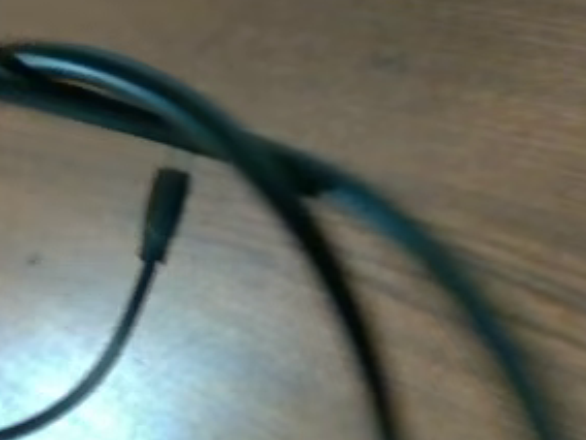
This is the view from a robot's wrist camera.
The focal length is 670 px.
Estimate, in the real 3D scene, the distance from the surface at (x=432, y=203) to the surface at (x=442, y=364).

Estimated: 0.058 m.

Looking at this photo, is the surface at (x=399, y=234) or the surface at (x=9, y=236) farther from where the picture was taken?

The surface at (x=9, y=236) is more distant.

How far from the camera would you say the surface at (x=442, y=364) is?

Roughly 0.240 m.

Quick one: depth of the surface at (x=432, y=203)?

I'd estimate 0.244 m.

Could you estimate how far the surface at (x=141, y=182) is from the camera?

Estimated at 0.312 m.

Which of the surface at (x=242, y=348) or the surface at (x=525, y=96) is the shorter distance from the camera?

The surface at (x=525, y=96) sits closer.

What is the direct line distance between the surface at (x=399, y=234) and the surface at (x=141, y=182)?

I get 0.128 m.

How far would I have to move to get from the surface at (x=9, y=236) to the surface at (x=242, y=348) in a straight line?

approx 0.156 m

